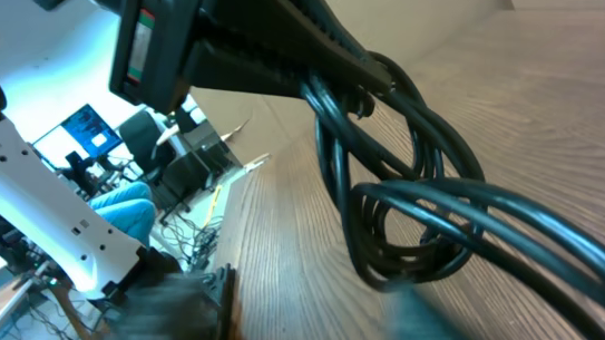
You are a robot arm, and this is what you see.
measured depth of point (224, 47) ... 12.8 cm
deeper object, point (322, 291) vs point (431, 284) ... point (322, 291)
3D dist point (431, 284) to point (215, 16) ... 33.3 cm
